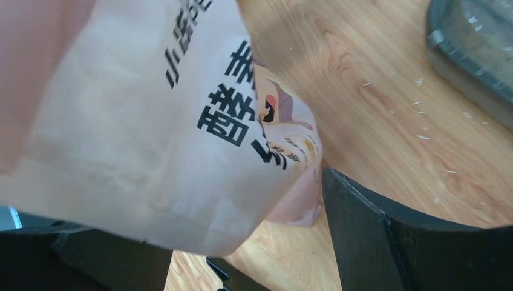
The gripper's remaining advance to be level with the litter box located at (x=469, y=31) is 12.7 centimeters.
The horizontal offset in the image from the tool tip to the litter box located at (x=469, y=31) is 18.4 centimeters to the right.
